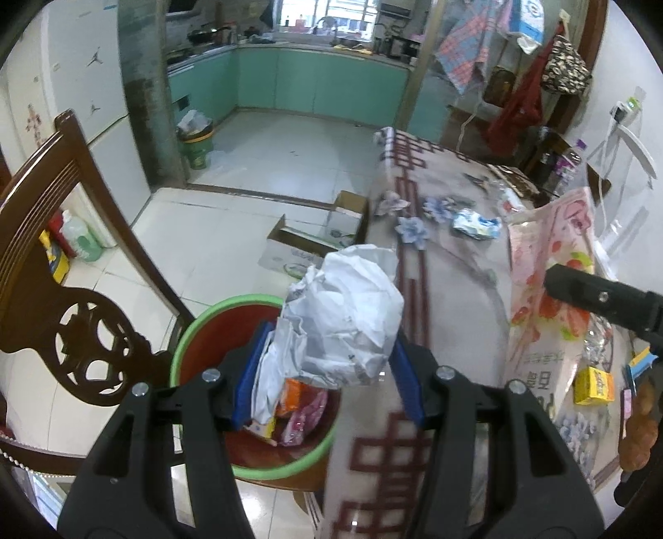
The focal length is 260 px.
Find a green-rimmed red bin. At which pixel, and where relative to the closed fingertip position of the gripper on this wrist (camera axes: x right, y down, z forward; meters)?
(186,353), offset (-0.202, 0.097, 0.172)

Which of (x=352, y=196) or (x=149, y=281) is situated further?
(x=352, y=196)

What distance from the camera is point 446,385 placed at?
68 millimetres

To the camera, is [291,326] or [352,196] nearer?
[291,326]

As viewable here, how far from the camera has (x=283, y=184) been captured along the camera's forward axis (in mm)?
1556

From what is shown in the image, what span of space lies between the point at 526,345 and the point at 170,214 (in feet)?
5.315

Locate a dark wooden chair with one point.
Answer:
[62, 290]

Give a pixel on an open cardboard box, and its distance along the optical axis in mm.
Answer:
[313,241], 1079 mm

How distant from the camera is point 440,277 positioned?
0.324 m

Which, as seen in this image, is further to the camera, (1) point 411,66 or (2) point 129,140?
(1) point 411,66

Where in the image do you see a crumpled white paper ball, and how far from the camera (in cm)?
(348, 314), 9.4 cm

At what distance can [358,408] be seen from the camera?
22.3cm

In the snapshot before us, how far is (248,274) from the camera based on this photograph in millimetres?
1137

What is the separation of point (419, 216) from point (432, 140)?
935 millimetres

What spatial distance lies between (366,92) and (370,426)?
2.541 metres

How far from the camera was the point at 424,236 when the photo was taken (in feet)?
1.211

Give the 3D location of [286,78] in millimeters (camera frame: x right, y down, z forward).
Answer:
(-419, -1748, 1988)

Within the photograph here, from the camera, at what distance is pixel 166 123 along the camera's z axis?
1083mm

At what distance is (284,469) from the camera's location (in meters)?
0.206

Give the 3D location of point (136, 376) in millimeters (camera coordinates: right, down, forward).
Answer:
(-321, 193, 297)

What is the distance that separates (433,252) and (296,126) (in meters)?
2.204
